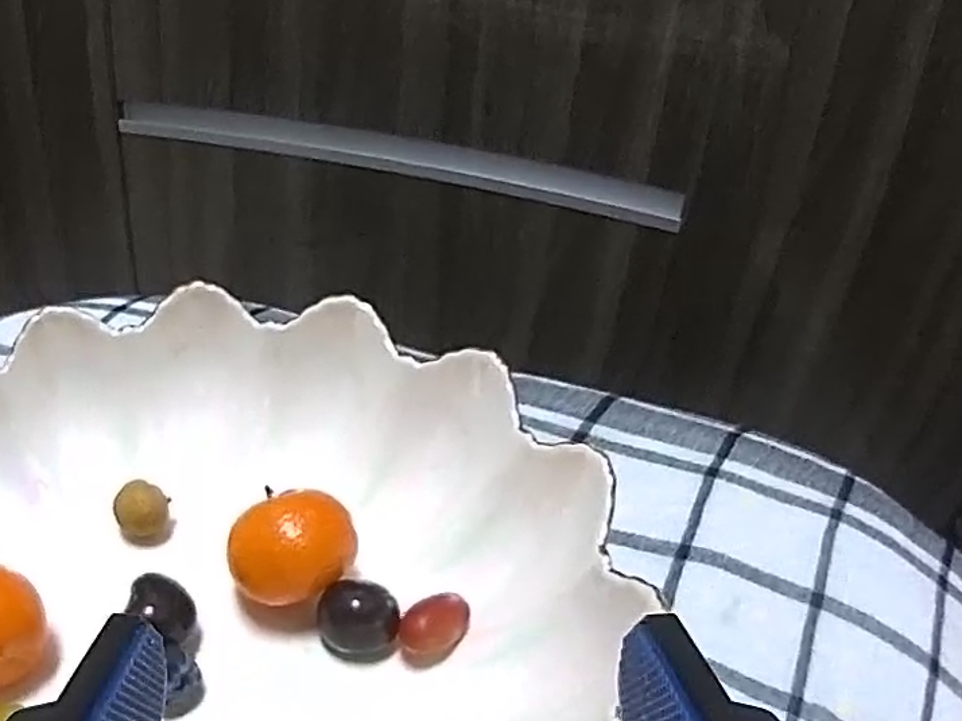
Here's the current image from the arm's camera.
Prompt: How wide is the brown-orange round fruit @ x=294, y=545, so I know how far to open the claw?
Response: That'd be about 0.045m.

Prompt: what is distance of the dark blueberry @ x=361, y=617 to the camera
Response: Roughly 0.271m.

Prompt: If I'm looking through this camera, how far away is the brown-orange round fruit @ x=294, y=545?
Response: 0.271m.

